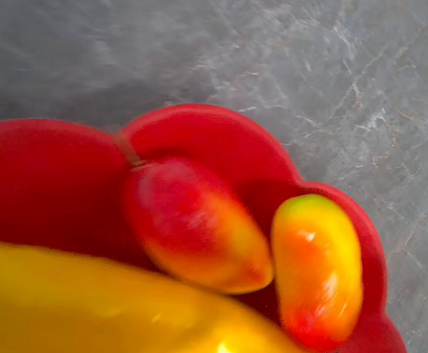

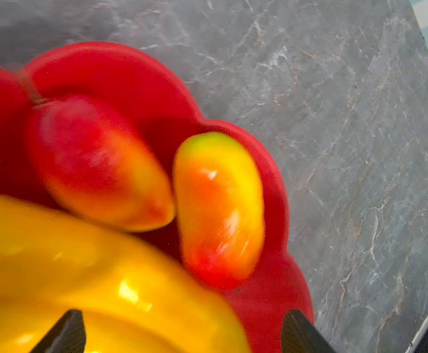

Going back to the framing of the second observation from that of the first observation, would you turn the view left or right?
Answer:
right
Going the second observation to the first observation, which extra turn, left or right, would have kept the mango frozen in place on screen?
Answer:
right
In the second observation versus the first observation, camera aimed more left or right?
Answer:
right
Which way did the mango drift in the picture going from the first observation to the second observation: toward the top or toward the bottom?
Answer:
toward the top
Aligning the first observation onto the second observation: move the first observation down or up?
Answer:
up
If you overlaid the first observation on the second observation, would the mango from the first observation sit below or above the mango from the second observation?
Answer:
below
